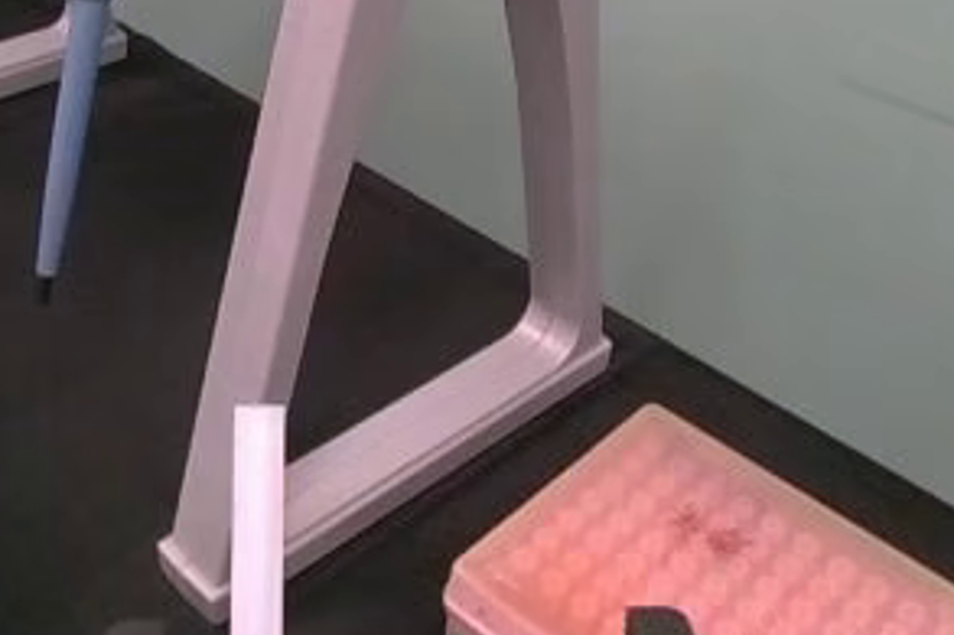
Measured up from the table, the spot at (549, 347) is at 1.6 cm.
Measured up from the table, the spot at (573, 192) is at 8.1 cm.
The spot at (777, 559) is 5.0 cm above the table.
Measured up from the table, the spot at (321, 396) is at 0.0 cm.
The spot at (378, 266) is 0.0 cm above the table.
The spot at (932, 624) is 5.0 cm above the table.
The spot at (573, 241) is 6.1 cm above the table.
